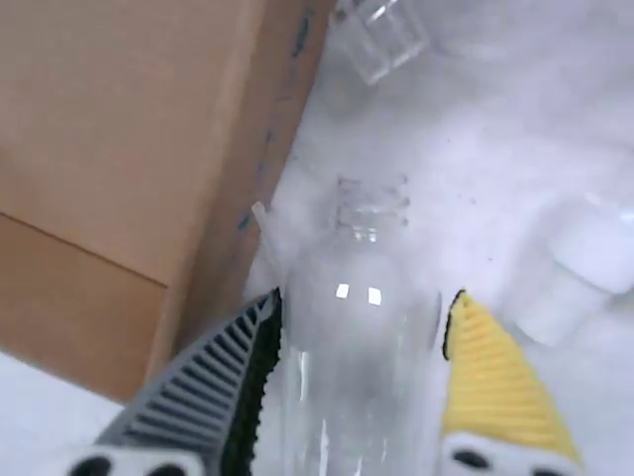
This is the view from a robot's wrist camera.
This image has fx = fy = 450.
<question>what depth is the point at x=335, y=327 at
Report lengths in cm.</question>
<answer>14.4 cm or so.</answer>
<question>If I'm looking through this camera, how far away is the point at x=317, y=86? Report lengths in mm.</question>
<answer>I'd say 136 mm.</answer>
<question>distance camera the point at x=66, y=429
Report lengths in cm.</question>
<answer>19.6 cm.</answer>
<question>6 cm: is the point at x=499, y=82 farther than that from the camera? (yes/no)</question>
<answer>Yes.</answer>
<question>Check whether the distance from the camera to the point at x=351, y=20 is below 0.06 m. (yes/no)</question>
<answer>No.</answer>
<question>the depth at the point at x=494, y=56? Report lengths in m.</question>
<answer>I'd say 0.124 m.</answer>
